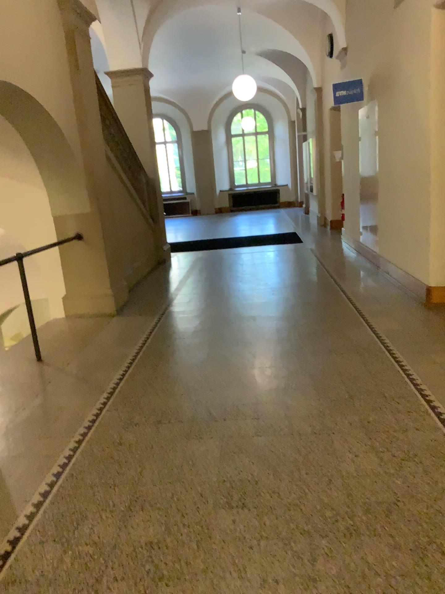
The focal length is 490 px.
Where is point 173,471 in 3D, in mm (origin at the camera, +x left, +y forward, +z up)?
(244, 2529, -922)

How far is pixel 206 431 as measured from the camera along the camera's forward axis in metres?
2.89

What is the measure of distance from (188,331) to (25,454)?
2.16 metres

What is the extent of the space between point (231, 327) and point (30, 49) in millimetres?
2991

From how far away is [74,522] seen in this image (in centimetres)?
220

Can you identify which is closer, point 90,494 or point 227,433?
point 90,494

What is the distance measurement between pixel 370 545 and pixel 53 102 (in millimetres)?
4494

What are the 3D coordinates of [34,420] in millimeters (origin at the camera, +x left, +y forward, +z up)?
(1216, 3223, -843)

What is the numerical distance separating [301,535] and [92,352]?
2.86m

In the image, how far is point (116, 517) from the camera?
2.21 meters

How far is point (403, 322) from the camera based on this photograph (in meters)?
4.38

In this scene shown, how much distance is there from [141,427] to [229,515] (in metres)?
1.00

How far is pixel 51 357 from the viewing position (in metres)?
4.39

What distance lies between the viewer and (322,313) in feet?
16.0

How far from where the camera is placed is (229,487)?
2359 millimetres

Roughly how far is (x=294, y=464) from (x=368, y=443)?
1.41ft

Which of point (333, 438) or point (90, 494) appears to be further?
point (333, 438)

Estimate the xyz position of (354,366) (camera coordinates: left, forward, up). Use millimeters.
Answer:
(-969, 3600, -553)

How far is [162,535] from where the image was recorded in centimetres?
207

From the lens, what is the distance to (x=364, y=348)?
392cm
